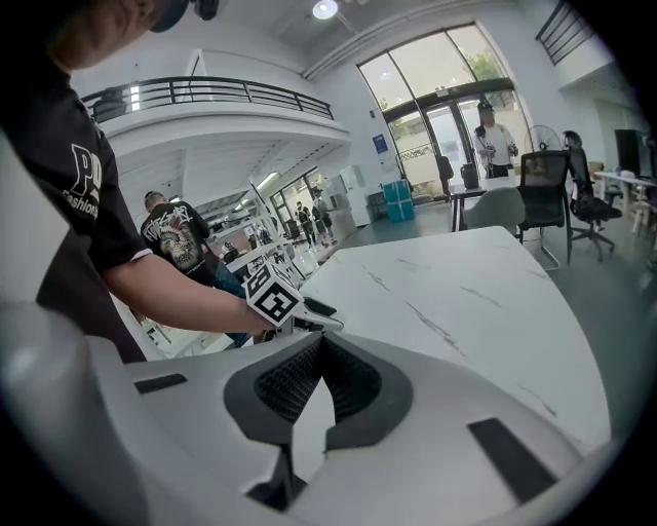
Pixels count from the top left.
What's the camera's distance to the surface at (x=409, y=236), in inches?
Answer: 95.4
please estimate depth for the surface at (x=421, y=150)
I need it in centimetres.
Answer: 304.2
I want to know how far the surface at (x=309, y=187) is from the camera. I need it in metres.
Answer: 5.213
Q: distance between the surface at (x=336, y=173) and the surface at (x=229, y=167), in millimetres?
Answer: 3013
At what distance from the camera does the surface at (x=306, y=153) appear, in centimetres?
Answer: 422.3
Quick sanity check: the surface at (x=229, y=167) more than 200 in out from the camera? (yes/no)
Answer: no
